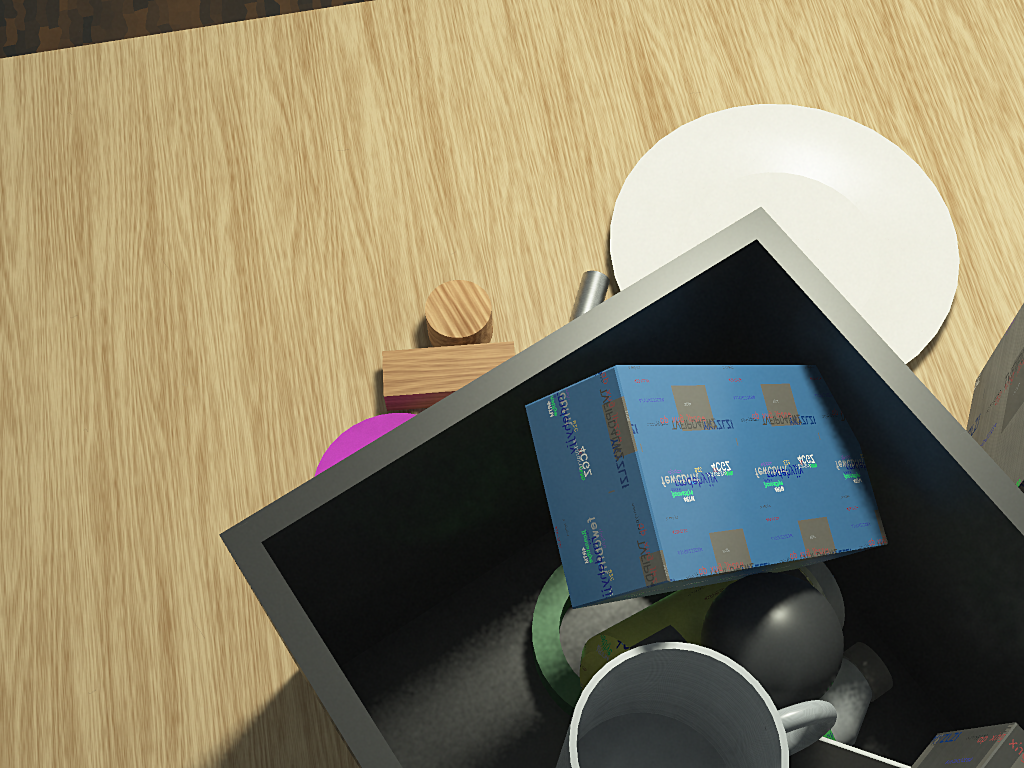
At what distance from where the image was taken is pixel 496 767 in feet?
2.519

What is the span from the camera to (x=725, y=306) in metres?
0.710

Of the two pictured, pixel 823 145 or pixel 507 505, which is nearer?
pixel 507 505

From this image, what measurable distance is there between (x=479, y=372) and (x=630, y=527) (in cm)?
30.2

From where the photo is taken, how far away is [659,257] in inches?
35.71

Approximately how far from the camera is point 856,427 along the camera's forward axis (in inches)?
26.72

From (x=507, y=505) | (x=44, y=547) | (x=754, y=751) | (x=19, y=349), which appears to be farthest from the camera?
(x=19, y=349)

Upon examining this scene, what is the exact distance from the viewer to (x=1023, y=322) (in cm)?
77.0

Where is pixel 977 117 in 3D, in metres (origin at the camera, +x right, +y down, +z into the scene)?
(0.325, -0.186, 0.964)

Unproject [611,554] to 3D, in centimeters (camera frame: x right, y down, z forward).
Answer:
(4.2, 7.2, 58.0)

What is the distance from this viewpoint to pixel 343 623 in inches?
29.20

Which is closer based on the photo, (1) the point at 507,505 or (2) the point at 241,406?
(1) the point at 507,505

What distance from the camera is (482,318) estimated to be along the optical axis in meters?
0.867

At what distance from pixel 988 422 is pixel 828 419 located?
16.7 cm

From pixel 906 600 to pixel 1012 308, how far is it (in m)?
0.256

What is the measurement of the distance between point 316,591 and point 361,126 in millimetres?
405

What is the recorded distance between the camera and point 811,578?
0.728 meters
